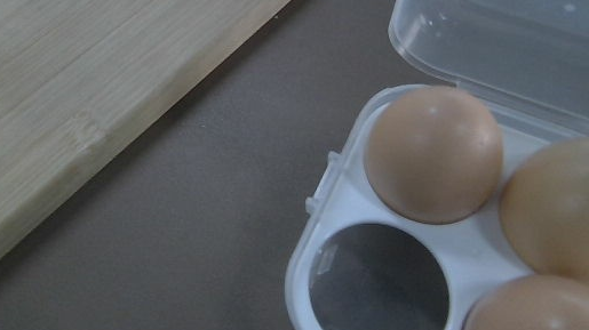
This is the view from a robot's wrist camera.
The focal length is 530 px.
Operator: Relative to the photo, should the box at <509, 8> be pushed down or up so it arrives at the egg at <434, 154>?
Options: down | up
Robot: down
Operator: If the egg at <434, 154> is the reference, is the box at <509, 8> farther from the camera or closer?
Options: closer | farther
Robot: farther
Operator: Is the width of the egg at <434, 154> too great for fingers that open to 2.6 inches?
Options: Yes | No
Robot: No
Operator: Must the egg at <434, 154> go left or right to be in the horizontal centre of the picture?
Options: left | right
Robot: left
